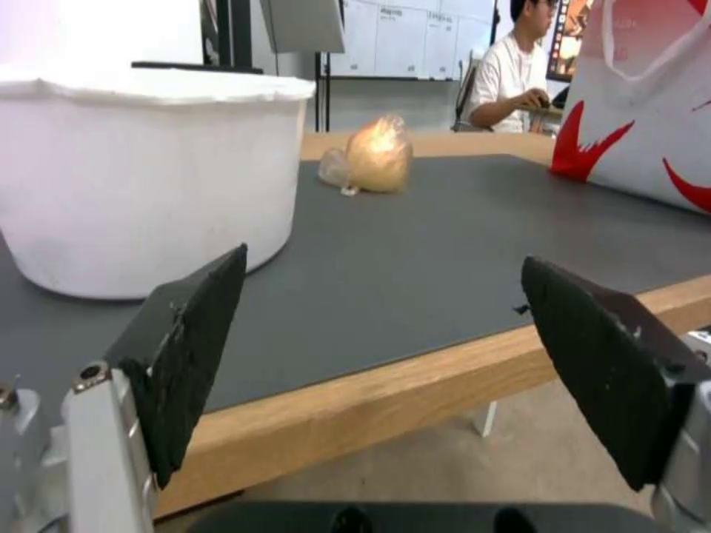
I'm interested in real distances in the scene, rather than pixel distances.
Distance (pixel (281, 161), pixel (243, 298))	3.0 inches
range delta pixel (529, 72) minus pixel (361, 314)	76.5 inches
nearest to cam (pixel (281, 161)|pixel (252, 104))	pixel (252, 104)
